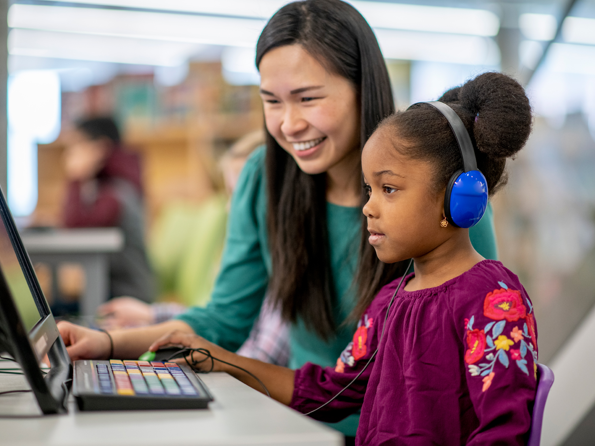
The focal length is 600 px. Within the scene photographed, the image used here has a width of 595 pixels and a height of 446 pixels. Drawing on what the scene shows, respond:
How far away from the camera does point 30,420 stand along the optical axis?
60 centimetres

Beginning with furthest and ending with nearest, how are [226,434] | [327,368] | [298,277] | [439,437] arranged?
[298,277], [327,368], [439,437], [226,434]

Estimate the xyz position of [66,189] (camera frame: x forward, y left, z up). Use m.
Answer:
(4.24, 1.63, 0.23)

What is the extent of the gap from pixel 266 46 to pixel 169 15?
3.19 meters

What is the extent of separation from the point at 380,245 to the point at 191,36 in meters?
3.88

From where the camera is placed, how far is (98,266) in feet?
8.42

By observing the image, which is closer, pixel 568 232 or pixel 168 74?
pixel 568 232

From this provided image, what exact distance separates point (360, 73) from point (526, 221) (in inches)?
111

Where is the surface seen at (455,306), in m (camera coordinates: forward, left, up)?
(0.78, -0.21, -0.11)

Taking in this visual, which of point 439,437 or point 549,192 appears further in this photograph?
point 549,192

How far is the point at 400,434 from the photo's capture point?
78 cm

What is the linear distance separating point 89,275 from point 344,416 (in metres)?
1.84

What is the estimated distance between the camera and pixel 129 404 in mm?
631

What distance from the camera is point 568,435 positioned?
1370mm

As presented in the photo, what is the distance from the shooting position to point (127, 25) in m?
4.21

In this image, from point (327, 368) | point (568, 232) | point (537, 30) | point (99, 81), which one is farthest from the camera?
point (99, 81)

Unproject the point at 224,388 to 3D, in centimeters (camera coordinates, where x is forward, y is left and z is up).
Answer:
(78, 9, -22)

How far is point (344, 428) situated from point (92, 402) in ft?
1.97

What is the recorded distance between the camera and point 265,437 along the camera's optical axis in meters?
0.53

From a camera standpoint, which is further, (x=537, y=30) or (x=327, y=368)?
(x=537, y=30)

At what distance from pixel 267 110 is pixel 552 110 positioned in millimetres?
2550

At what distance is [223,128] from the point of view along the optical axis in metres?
4.52

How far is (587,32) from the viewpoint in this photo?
2183 millimetres
